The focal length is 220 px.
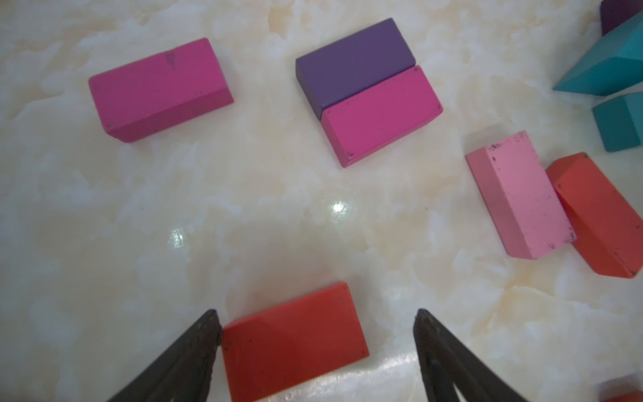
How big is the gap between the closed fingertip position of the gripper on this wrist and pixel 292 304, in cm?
1.3

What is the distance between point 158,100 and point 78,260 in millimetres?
83

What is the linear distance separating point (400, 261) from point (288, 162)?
0.080 m

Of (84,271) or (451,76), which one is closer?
(84,271)

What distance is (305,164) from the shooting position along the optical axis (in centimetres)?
12.5

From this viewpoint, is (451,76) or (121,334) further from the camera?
(451,76)

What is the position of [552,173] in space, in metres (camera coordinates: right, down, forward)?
(0.134, -0.012, 0.129)

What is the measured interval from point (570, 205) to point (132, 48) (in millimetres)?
251

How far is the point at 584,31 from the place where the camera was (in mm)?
154

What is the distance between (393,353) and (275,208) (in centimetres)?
9.4

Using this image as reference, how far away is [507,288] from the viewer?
4.97 inches

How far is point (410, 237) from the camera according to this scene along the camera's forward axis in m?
0.125

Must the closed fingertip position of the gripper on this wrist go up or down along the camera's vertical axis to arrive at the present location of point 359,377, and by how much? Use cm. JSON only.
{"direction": "down", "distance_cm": 3.5}

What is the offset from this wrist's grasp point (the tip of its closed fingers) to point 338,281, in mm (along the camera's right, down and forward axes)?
(10, -8, 23)

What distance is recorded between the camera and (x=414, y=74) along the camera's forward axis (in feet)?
0.400

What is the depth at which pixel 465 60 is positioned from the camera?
0.469ft

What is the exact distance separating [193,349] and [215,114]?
4.08 inches

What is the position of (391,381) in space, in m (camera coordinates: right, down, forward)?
(0.037, 0.089, 0.115)

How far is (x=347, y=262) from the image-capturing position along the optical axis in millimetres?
120

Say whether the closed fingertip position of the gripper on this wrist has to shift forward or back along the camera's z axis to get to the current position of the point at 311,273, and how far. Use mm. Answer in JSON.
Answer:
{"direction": "forward", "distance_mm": 23}

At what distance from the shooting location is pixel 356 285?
11.9 cm

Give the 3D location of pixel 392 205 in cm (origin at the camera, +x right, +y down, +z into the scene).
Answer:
(4.2, 0.5, 12.6)

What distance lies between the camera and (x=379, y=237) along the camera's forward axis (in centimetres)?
12.3

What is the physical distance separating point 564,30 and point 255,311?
0.846 ft
